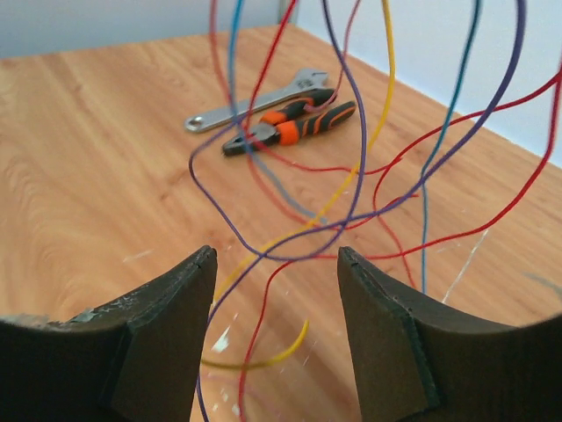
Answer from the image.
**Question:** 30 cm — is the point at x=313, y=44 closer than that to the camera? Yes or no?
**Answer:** No

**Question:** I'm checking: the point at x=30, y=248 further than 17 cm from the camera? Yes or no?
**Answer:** Yes

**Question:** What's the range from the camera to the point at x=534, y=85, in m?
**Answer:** 0.450 m

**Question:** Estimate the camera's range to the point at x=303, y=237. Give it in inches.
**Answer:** 11.6 in

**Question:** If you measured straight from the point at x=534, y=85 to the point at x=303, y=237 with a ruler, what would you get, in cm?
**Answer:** 40.2 cm

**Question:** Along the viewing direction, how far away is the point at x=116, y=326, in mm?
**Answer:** 63 mm

